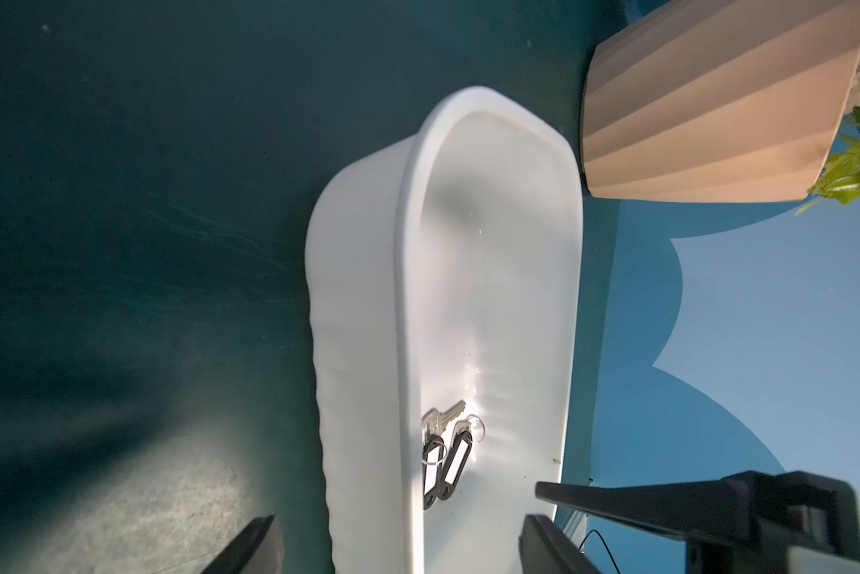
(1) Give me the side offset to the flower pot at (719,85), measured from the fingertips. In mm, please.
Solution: Right by 248 millimeters.
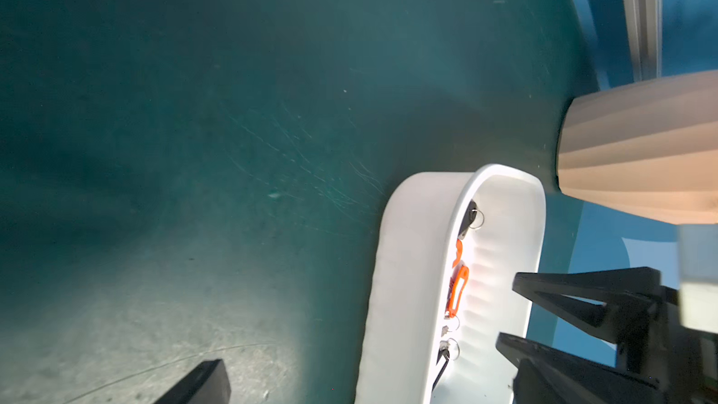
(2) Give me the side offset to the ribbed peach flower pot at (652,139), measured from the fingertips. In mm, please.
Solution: Right by 333 millimeters.
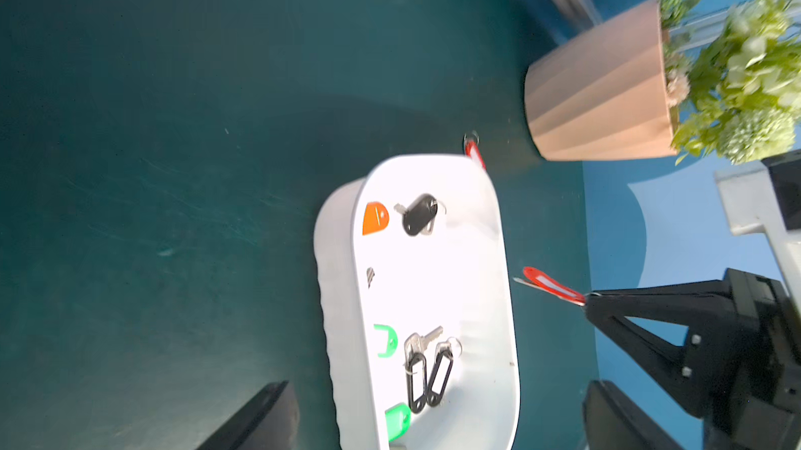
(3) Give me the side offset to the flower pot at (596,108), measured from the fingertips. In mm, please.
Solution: Right by 196 millimeters.
